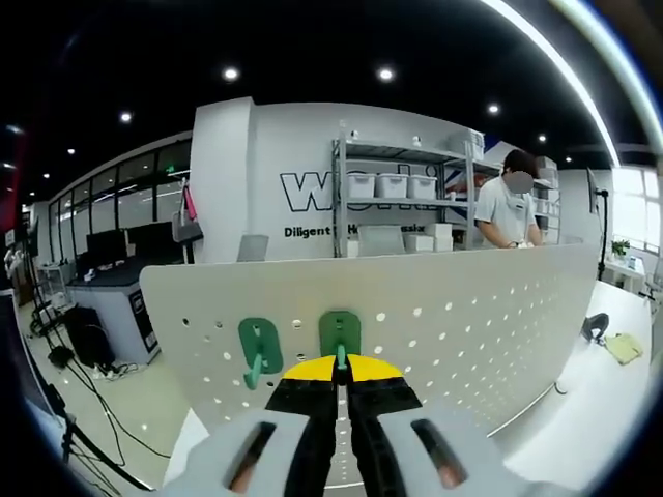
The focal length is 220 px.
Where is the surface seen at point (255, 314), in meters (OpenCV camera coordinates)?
(-0.049, 0.036, 0.121)

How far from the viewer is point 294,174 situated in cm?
239.2

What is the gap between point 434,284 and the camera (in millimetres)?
133

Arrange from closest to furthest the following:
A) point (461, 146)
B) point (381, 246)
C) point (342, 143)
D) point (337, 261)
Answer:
point (337, 261) < point (342, 143) < point (381, 246) < point (461, 146)

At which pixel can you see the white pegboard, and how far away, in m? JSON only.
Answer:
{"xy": [466, 311], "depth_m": 0.142}

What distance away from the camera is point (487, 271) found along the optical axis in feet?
0.454

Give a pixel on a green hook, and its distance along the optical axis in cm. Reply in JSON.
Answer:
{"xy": [340, 338], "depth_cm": 12.8}

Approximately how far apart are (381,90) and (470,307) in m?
3.107

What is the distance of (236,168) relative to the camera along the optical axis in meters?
2.030

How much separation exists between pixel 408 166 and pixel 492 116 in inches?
79.09

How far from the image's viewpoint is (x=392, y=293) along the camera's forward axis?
129mm

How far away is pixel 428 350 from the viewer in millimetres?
144

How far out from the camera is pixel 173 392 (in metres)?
1.023

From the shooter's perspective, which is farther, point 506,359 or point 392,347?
point 506,359

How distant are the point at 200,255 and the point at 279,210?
3.456 feet

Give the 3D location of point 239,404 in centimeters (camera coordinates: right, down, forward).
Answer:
(-7.9, 12.3, 13.4)

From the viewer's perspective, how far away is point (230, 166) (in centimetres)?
201.3

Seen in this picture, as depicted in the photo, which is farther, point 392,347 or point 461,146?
point 461,146

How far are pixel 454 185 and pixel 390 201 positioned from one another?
53.78 inches
